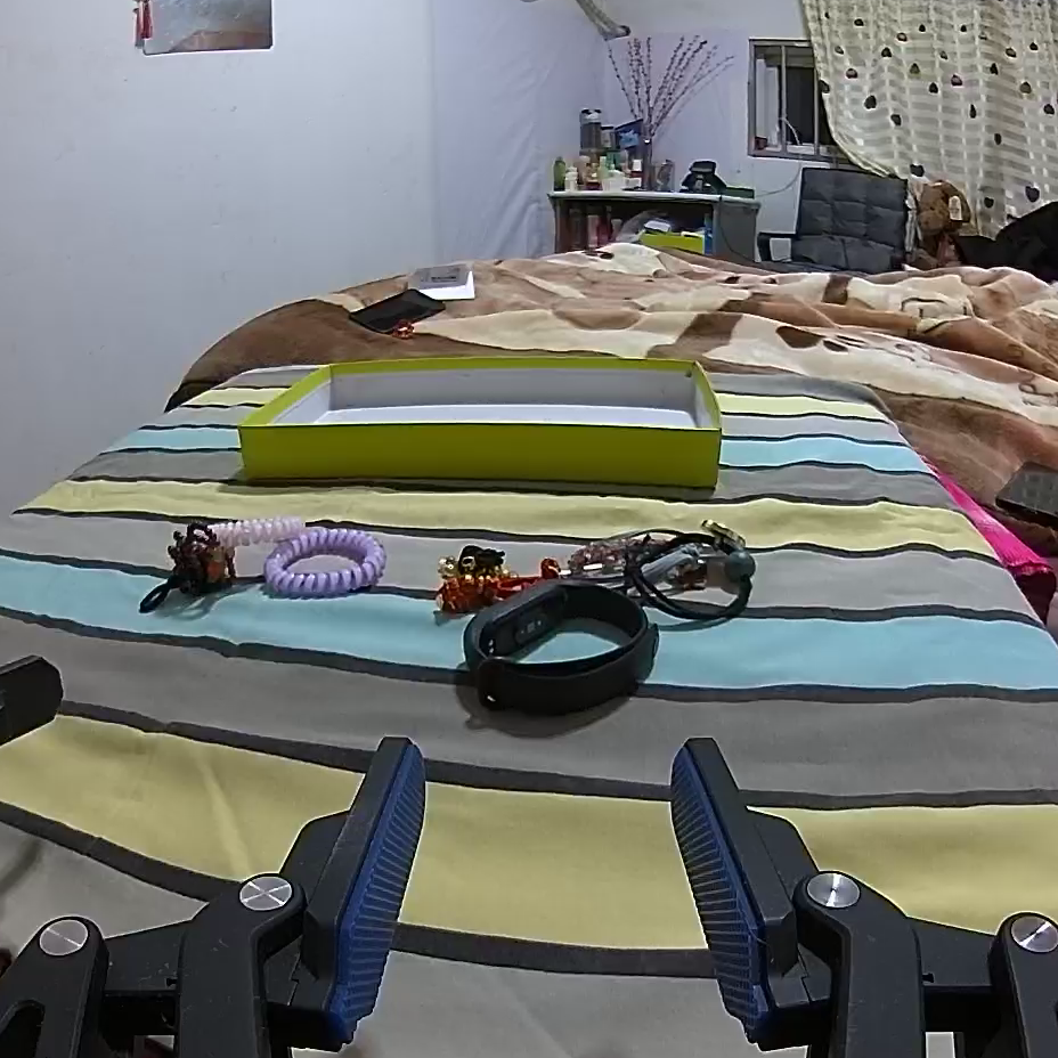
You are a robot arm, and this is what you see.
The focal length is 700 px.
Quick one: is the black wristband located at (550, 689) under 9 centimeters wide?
Yes

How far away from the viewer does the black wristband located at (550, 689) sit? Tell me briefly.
The z-distance from the camera to the black wristband located at (550, 689) is 21.4 centimeters.

